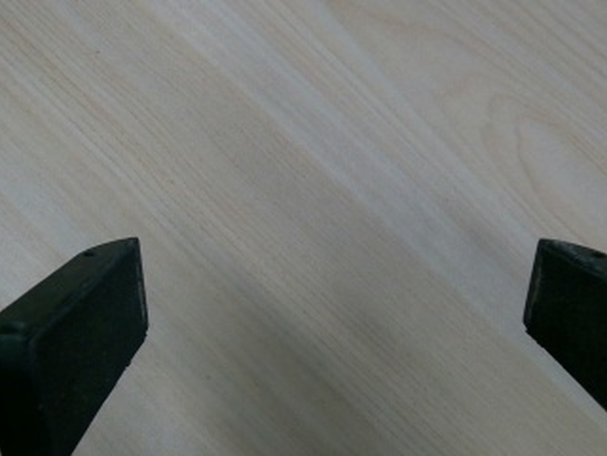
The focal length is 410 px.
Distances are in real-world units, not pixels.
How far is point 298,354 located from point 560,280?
7.9 centimetres

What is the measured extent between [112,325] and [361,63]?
0.415 ft

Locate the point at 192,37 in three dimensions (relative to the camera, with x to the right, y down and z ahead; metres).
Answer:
(-0.040, -0.069, 0.149)

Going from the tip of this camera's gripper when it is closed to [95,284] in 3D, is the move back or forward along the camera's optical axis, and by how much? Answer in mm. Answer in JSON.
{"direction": "back", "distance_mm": 43}

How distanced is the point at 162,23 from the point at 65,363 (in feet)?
0.423

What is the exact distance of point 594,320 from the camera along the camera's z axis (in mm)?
75

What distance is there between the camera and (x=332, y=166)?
0.481ft

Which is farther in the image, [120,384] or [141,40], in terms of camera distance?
[141,40]

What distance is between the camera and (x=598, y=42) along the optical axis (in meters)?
0.171

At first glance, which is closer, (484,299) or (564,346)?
(564,346)

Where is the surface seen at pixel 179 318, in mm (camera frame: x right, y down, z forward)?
(-40, 29, 131)

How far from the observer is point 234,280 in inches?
5.32

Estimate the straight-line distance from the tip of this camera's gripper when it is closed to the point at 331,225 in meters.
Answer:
0.031

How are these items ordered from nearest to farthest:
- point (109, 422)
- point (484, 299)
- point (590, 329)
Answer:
point (590, 329) < point (109, 422) < point (484, 299)

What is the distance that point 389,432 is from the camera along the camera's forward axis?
0.133 m

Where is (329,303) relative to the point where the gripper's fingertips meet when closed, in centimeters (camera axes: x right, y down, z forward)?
(0.1, 1.9, 2.5)

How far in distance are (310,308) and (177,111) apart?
0.269 ft

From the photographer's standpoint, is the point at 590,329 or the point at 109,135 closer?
the point at 590,329

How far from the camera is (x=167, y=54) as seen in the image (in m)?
0.146

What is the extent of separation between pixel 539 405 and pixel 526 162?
0.087m

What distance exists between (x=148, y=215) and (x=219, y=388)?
6.0 cm

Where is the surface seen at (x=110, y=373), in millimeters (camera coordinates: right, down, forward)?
(-36, 27, 77)

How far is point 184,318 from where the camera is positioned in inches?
5.16

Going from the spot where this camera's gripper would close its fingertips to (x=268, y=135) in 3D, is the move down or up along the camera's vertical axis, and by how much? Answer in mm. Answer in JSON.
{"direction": "up", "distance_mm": 39}

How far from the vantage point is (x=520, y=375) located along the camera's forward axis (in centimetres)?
14.2

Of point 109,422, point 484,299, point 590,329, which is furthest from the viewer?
point 484,299

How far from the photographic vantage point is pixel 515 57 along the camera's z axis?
0.541 ft
